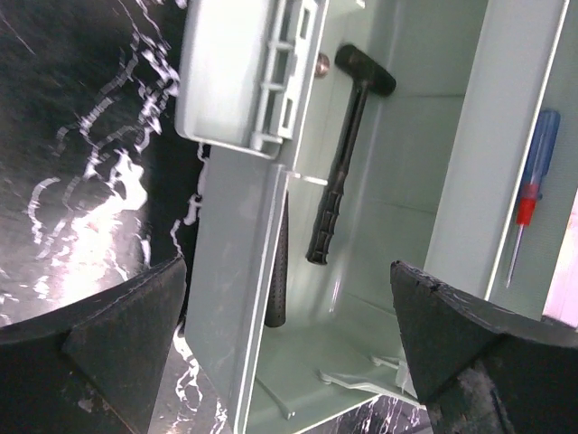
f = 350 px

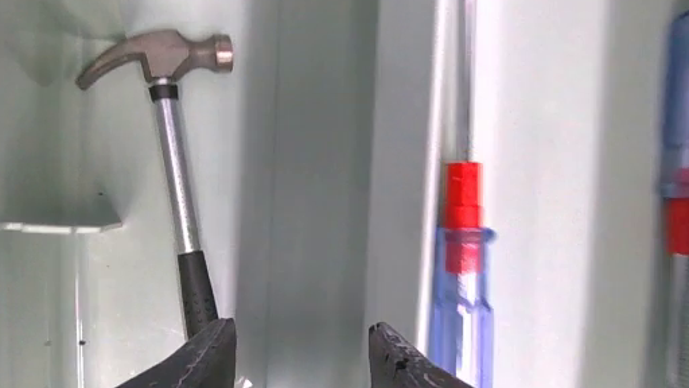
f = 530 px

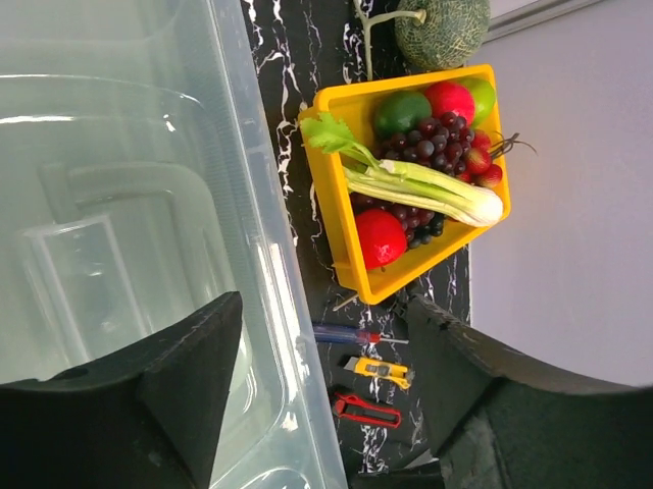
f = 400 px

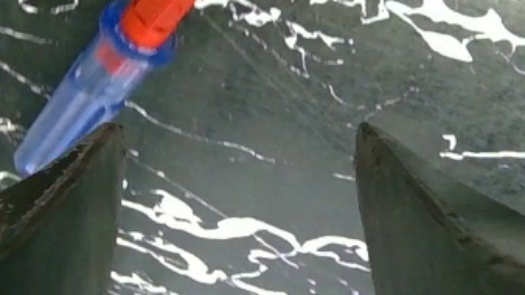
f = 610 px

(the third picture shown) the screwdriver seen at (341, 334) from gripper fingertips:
36.5cm.
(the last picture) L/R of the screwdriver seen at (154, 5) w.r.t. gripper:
Left.
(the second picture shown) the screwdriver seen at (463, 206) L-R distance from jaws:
Right by 5.9cm.
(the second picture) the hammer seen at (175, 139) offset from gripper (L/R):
Left by 7.2cm.
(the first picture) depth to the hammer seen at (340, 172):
33.7cm.
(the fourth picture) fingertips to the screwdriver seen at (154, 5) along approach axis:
3.6cm.
